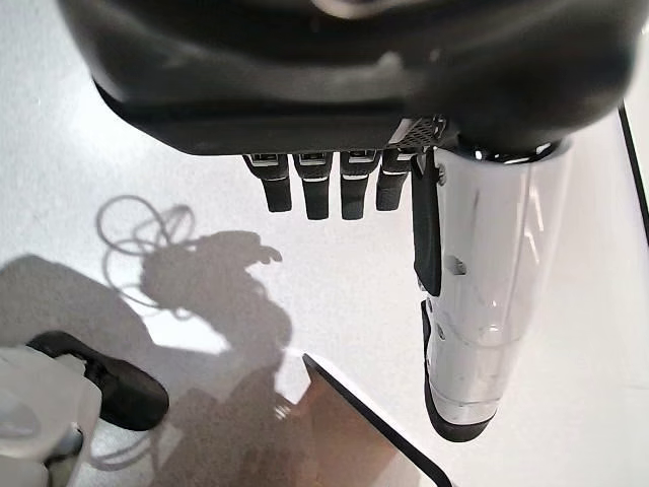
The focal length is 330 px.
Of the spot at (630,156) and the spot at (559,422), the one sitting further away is the spot at (630,156).
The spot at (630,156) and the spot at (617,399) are 867 mm apart.
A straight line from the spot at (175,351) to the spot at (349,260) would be 311 mm long.
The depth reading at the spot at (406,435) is 571 mm.
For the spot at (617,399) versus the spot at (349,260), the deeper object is the spot at (617,399).
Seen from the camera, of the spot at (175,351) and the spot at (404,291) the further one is the spot at (404,291).
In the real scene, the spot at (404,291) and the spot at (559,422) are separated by 523 mm, point to point.
